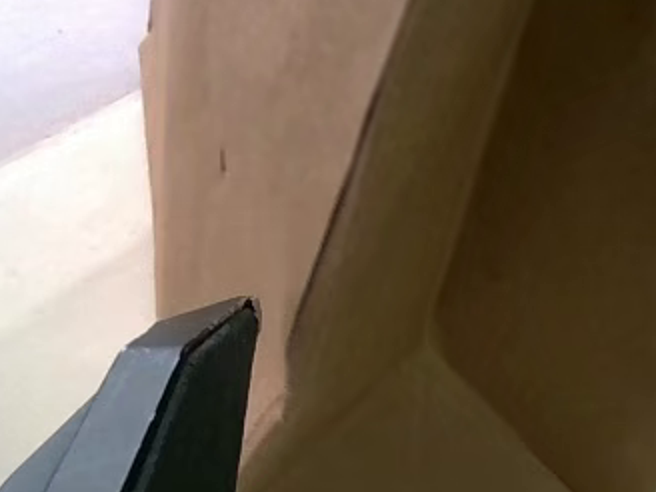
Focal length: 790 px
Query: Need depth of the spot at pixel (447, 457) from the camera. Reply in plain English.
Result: The spot at pixel (447, 457) has a depth from the camera of 14.1 centimetres.
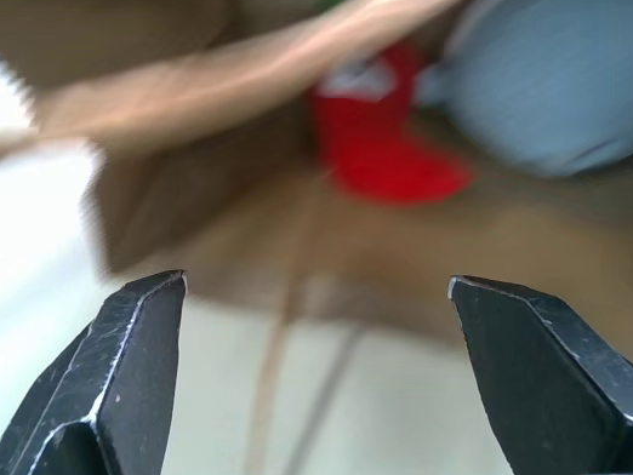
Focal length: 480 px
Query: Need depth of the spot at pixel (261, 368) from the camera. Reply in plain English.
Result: The spot at pixel (261, 368) has a depth from the camera of 15.7 centimetres.
